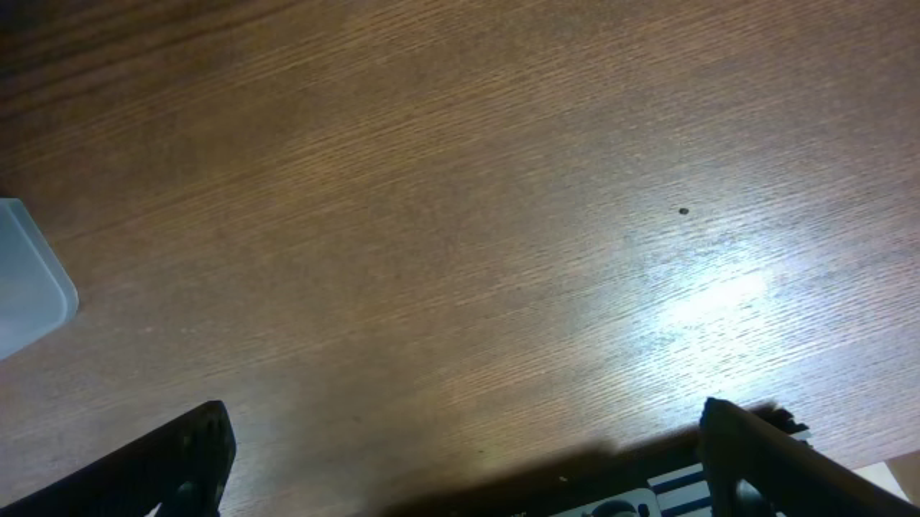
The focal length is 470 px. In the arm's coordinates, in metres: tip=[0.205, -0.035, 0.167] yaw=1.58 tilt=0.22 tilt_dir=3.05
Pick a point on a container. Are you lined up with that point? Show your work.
Container: pixel (26, 293)
Where the gripper would land: (450, 253)
Error right in the picture ≈ -0.244 m
Error up in the picture ≈ -0.025 m
Picture right, in the arm's axes = (cos(yaw), sin(yaw)) = (cos(1.58), sin(1.58)) = (-0.009, 1.000)
Picture up, in the arm's axes = (-sin(yaw), cos(yaw)) = (-1.000, -0.009)
Move = error right * picture right + error up * picture up = -0.244 * (-0.009, 1.000) + (-0.025) * (-1.000, -0.009) = (0.027, -0.244) m
Target = tip + move = (0.205, -0.035) + (0.027, -0.244) = (0.232, -0.279) m
Length of the move = sqrt(0.027^2 + (-0.244)^2) = 0.245 m
Lined up (within 0.02 m)? 0.245 >= 0.02, so no
